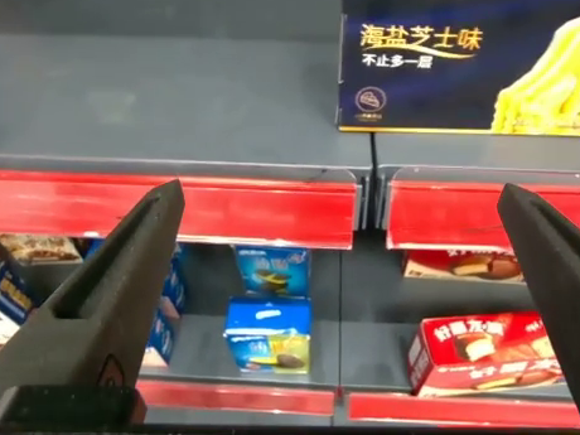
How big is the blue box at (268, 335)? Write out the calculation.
Real size ≈ 9.5 cm
Endpoints: (224, 334), (309, 336)
Size in the image = √((309 - 224)² + (336 - 334)²) = 85 px
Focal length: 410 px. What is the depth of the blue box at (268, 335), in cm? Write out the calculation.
Depth = focal length · real size / size in the image = 410 · 9.5 / 85 = 45.8 cm
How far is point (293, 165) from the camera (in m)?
0.235
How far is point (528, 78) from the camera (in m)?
0.219
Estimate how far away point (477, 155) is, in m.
0.237
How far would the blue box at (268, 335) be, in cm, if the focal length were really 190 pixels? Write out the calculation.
Depth = focal length · real size / size in the image = 190 · 9.5 / 85 = 21.2 cm
